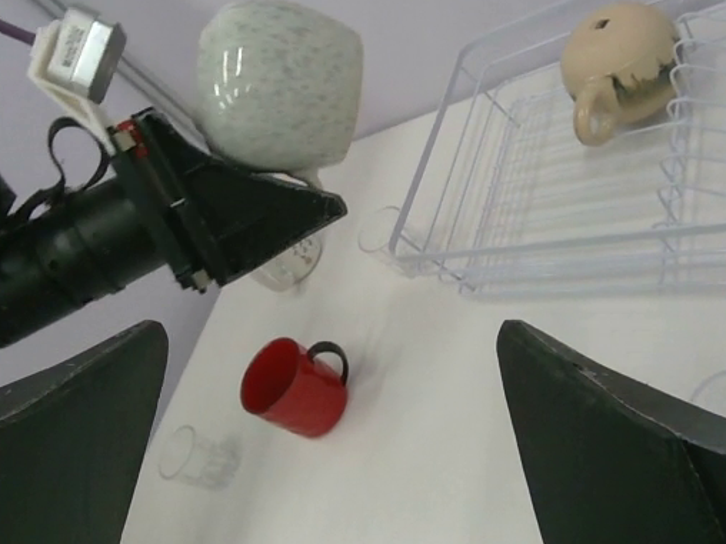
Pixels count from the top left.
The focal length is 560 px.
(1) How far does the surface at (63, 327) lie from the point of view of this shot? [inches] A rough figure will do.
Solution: Approximately 33 inches.
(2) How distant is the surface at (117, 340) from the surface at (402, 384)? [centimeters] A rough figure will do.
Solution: Approximately 49 centimeters.
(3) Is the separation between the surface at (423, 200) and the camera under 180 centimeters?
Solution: Yes.
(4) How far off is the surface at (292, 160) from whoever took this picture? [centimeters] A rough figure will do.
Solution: Approximately 30 centimeters.
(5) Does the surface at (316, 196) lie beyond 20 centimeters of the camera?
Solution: Yes.
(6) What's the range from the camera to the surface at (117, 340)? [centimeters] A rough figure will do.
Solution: Approximately 12 centimeters.
